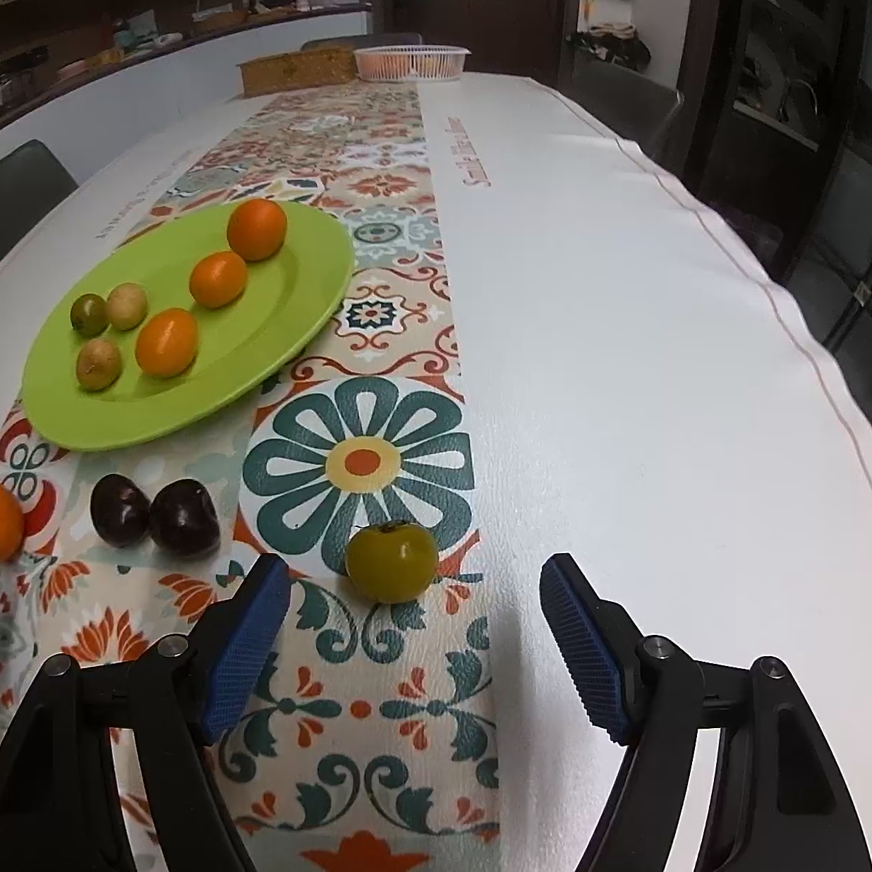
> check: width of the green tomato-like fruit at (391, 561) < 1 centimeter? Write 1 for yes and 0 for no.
0
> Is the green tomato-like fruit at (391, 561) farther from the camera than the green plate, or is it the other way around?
The green plate.
